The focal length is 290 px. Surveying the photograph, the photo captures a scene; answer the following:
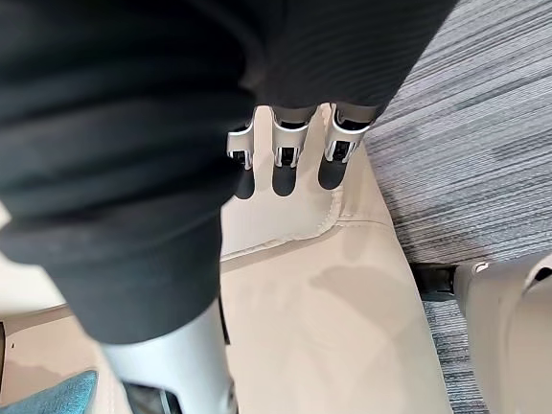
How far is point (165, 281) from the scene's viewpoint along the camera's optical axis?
5.7cm

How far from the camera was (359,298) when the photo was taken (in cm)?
24.2

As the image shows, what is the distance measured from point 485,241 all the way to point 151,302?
0.603 m

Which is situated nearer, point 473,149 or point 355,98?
point 355,98

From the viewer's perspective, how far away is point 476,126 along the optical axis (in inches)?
21.78

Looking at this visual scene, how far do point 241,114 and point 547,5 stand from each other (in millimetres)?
776

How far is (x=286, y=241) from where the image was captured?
261 millimetres

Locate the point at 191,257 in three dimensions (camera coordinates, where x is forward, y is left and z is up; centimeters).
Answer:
(6.0, 1.8, -1.1)

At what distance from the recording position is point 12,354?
414mm

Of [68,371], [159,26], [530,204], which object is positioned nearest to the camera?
[159,26]

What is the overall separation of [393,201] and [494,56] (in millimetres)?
324

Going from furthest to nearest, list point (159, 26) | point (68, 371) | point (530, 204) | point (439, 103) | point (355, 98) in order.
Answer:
point (439, 103) > point (530, 204) > point (68, 371) > point (355, 98) > point (159, 26)

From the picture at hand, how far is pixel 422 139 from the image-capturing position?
0.590 meters

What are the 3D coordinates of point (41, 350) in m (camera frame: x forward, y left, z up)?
(0.378, 0.327, -0.200)

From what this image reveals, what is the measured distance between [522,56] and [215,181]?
717 millimetres

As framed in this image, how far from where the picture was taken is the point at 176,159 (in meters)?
0.052

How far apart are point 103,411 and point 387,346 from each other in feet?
0.992

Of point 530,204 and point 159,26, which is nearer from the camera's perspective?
point 159,26

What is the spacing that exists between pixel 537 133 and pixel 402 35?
24.08 inches

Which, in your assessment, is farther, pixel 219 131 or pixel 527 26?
pixel 527 26

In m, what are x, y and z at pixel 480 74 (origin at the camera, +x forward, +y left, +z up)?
(0.567, -0.384, 0.249)

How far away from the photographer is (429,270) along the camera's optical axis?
53.7cm

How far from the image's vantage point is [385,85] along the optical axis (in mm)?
88
